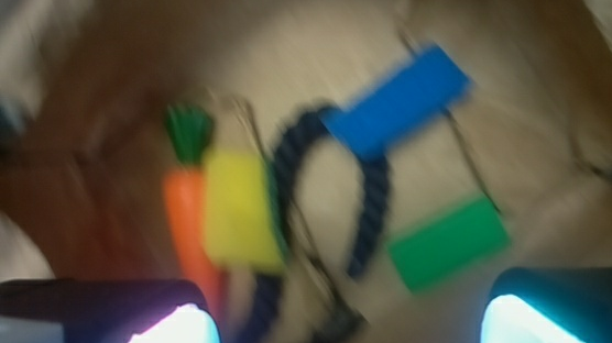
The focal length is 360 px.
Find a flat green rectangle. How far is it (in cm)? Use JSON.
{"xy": [448, 243], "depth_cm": 19.5}
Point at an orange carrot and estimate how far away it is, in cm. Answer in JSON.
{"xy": [184, 211], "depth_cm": 18.6}
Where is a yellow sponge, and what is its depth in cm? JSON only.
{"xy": [241, 211], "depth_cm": 16.5}
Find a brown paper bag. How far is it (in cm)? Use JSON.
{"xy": [517, 40], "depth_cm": 19.4}
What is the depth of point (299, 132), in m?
0.191
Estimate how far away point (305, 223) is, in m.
0.208
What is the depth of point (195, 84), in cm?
20.5
